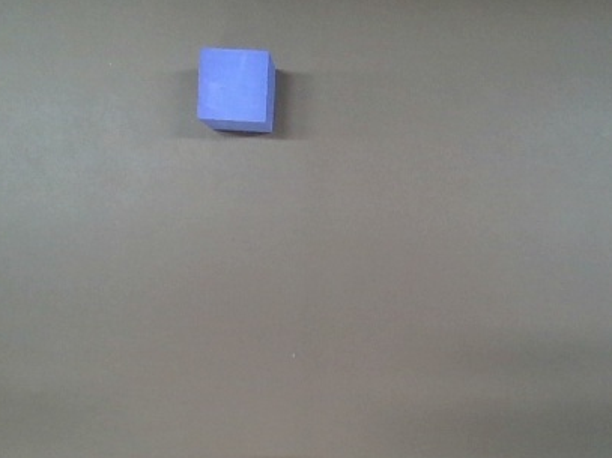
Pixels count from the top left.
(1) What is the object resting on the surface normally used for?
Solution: It is normally used for stacking and building.
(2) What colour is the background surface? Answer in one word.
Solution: Grey
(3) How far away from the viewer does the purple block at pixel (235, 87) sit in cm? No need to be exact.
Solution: 51
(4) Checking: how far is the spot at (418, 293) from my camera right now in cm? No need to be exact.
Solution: 56
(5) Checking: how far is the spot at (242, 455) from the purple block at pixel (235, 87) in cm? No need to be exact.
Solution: 36
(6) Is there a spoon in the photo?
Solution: No, there is no spoon in the photo.
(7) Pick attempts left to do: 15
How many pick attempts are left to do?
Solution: There are 15 pick attempts left to do.
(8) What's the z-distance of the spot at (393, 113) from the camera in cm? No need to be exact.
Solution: 56
